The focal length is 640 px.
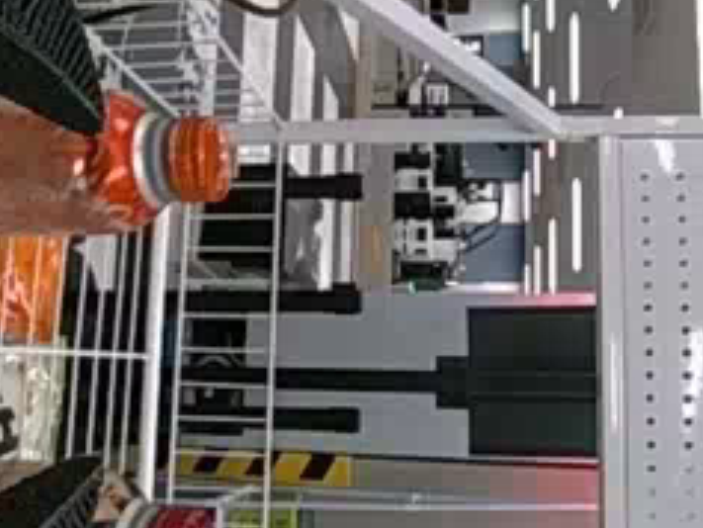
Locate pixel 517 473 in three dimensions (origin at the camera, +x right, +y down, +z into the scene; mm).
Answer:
(515, 650, 1956)

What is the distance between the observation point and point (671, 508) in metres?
0.427

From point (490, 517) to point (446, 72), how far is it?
1.817 m

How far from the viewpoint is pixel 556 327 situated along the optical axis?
140.8 cm

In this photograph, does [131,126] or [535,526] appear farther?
[535,526]

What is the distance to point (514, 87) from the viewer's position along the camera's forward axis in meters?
0.429

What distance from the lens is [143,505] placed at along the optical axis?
0.266m

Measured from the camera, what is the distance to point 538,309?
1.435 metres

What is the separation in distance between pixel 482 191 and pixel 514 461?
6.900m

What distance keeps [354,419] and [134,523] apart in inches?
54.20

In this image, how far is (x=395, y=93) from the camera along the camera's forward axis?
7.491m

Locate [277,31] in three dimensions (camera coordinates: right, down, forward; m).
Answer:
(-0.449, -1.408, 3.963)

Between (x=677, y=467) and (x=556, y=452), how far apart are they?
1005 millimetres

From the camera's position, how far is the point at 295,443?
2140mm

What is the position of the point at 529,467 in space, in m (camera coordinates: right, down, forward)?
(0.550, 0.630, 1.951)

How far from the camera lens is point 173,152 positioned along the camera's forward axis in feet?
0.893

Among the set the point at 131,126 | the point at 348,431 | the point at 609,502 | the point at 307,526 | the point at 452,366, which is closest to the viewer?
the point at 131,126

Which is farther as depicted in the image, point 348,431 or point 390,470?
point 390,470

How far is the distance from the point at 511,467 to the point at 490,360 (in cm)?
75.5

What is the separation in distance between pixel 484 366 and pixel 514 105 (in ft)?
3.292

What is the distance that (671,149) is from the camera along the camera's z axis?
0.468 meters

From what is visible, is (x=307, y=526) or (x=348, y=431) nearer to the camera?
(x=348, y=431)

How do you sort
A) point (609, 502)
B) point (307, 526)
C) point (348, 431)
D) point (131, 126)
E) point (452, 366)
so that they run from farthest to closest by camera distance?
point (307, 526) → point (348, 431) → point (452, 366) → point (609, 502) → point (131, 126)
